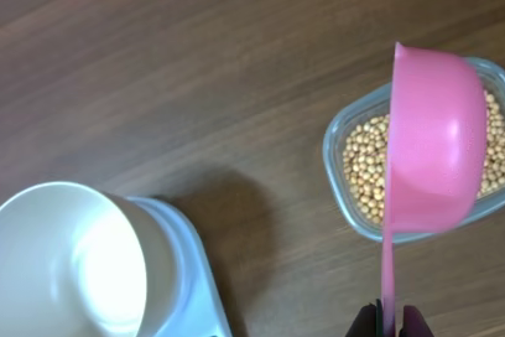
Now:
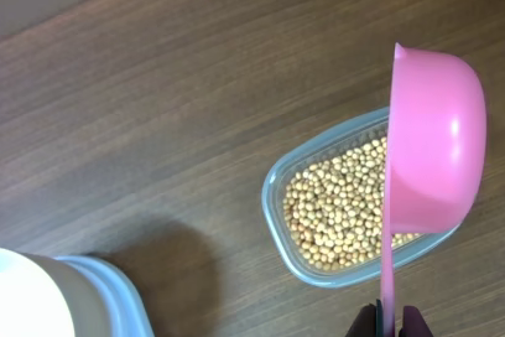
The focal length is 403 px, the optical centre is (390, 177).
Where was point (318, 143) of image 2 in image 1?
[378, 96]
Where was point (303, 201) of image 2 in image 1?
[364, 154]
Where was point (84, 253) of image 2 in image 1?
[151, 195]
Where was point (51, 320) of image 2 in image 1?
[124, 255]
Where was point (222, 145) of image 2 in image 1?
[281, 96]
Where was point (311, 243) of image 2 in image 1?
[370, 197]
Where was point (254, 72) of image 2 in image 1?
[315, 22]
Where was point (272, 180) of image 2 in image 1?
[334, 131]
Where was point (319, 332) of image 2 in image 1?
[372, 288]
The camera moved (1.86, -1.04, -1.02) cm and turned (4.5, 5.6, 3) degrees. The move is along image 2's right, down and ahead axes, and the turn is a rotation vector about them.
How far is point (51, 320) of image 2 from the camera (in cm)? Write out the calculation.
Same point in image 1: (124, 255)
Lens distortion: too large to triangulate
Estimated depth ≈ 34.5 cm
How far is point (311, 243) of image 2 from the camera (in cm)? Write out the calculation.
Same point in image 1: (370, 197)
Lens distortion: small
Without the rotation = (370, 197) rotated by (-4.5, -5.6, -3) degrees = (332, 231)
Disparity in x = 332 - 311 = 21 px
Pixels from centre = 332 - 390 = -58 px
Depth = (focal length * move right - pixels from centre * move ahead) / disparity = (403 * 1.86 - (-58) * (-1.02)) / 21 = (749.58 - 59.16) / 21 = 690.42 / 21 = 32.9 cm
